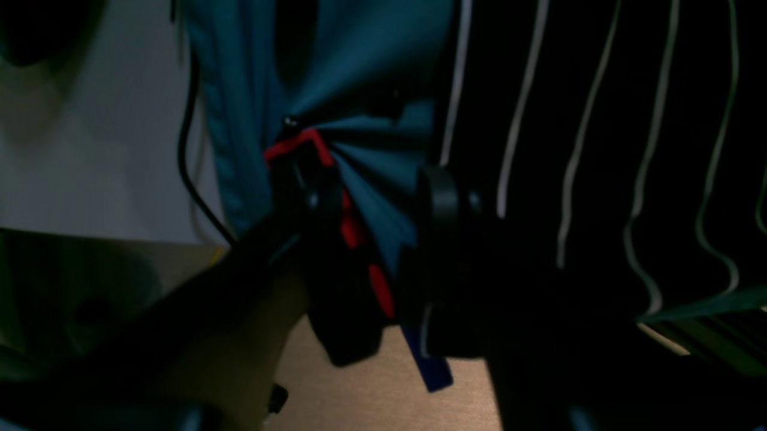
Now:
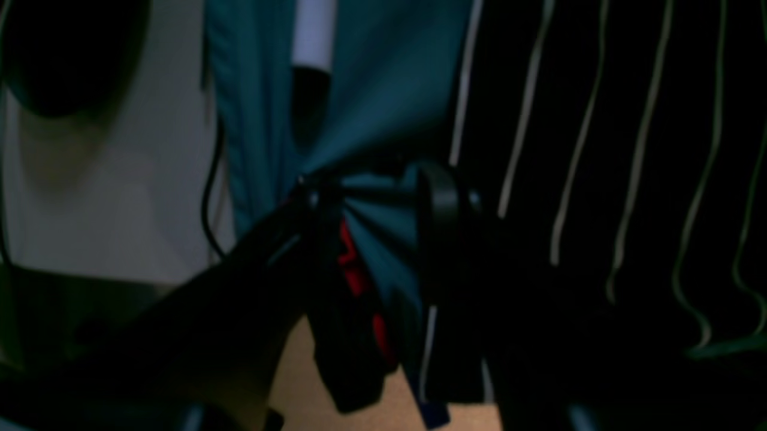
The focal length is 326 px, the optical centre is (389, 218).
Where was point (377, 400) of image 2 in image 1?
[375, 352]
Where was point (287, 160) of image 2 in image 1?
[272, 101]
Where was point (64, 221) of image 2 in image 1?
[34, 175]
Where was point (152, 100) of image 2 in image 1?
[120, 35]
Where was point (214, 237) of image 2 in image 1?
[196, 189]
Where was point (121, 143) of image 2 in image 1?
[90, 86]
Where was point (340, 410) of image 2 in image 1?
[335, 364]
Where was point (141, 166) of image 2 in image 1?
[113, 111]
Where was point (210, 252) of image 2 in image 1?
[192, 205]
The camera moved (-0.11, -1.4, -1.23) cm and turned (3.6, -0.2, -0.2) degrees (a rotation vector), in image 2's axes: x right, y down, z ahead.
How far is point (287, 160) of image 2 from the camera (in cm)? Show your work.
Match in image 1: (272, 101)
Lens distortion: small
With the camera's turn undone = (272, 101) rotated by (-3.6, 0.2, 0.2) degrees = (276, 123)
Shift in y = 123 - 160 = -37 px
Pixels from centre = 123 - 218 = -95 px
Depth = (focal length × move down - pixels from centre × move ahead) / shift = (326 × (-1.4) - (-95) × (-1.23)) / (-37) = (-456.4 - 116.85) / (-37) = -573.25 / (-37) = 15.5 cm
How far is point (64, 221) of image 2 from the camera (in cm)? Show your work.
Match in image 1: (34, 175)
Lens distortion: too large to triangulate
Depth ≈ 17.4 cm
